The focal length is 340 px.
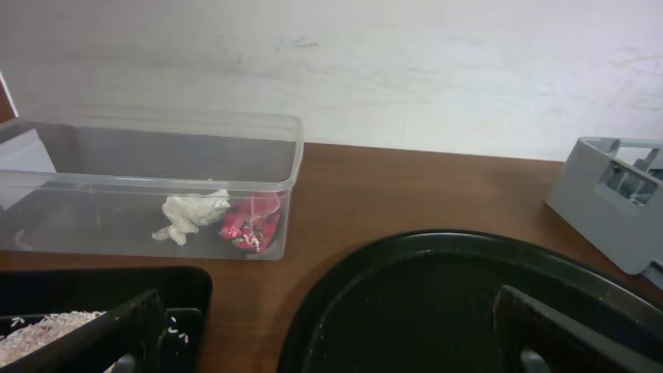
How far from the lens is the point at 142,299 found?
0.085 meters

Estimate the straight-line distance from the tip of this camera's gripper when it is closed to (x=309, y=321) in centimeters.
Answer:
19.8

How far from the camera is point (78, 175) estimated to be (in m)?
0.278

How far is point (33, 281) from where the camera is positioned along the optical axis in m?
0.260

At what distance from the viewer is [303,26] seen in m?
0.524

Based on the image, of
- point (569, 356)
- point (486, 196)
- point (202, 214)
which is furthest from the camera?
point (486, 196)

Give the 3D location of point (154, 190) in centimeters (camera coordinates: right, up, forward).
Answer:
(-14.9, -0.2, 28.2)

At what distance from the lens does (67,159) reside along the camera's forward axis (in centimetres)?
43.7

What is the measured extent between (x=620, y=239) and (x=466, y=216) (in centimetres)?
16.7

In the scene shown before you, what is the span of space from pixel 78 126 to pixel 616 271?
0.687 m

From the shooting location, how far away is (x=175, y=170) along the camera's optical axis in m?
0.476

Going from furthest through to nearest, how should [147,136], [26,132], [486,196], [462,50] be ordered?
1. [462,50]
2. [486,196]
3. [147,136]
4. [26,132]

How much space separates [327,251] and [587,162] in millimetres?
356

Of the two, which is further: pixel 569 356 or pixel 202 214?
pixel 202 214

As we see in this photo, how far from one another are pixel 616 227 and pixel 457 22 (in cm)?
36.0

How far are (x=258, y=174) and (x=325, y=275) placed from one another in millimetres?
216

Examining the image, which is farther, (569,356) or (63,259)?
(63,259)

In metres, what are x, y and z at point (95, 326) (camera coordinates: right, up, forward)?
(-0.050, -0.029, 0.070)

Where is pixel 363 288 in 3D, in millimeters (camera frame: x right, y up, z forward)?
(29, -97, 322)

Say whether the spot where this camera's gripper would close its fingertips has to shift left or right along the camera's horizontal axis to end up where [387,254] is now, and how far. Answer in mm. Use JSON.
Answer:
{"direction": "right", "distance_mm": 60}

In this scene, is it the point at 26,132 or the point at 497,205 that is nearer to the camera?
the point at 26,132

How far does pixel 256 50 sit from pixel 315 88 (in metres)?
0.112

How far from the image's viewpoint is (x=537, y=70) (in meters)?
0.560

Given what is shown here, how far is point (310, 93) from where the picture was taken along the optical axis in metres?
0.578

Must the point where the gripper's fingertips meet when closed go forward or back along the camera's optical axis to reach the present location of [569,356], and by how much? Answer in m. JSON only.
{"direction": "back", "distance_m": 0.028}

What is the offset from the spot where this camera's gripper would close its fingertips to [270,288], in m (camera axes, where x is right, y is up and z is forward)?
(-0.057, -0.062, 0.222)

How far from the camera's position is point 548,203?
1.616 ft
